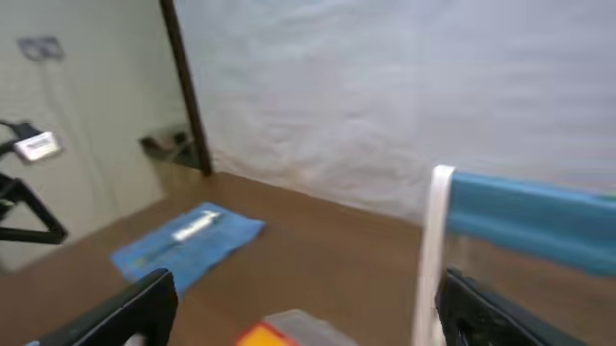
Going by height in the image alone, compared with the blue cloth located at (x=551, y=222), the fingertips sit lower.
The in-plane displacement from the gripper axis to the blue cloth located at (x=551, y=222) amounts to 22.9 centimetres right and 10.7 centimetres down.
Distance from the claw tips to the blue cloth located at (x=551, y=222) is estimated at 30.5 centimetres.
